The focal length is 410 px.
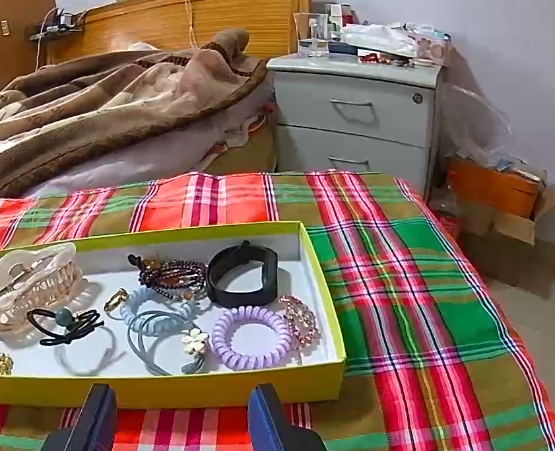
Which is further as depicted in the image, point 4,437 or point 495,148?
point 495,148

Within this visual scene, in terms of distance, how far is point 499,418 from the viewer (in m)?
0.20

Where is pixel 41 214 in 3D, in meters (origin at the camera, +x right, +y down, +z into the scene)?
(-0.273, -0.021, 0.422)

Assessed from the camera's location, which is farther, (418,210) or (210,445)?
(418,210)

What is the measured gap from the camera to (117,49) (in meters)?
1.63

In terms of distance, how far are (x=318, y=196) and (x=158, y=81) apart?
2.850 ft

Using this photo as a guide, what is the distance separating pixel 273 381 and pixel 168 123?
25.17 inches

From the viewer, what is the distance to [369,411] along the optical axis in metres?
0.21

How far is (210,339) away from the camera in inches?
10.08

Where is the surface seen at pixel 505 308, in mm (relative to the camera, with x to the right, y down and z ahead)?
(669, 199, 1023)

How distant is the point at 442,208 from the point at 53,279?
3.386 ft

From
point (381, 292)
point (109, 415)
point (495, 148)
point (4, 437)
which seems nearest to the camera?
point (109, 415)

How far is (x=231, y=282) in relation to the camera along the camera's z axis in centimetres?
31.1

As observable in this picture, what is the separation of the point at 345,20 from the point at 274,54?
276 millimetres

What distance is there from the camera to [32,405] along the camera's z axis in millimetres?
198

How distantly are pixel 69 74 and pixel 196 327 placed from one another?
1427 mm

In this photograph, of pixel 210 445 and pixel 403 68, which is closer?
pixel 210 445

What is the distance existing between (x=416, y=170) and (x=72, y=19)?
173.1cm

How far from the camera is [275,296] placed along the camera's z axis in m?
0.29

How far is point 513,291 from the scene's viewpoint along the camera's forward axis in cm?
109.2

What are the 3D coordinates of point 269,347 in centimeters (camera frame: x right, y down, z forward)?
(-0.4, 7.7, 25.2)

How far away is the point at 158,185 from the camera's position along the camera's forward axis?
1.556 feet

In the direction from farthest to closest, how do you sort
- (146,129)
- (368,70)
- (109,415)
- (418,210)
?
(368,70), (146,129), (418,210), (109,415)
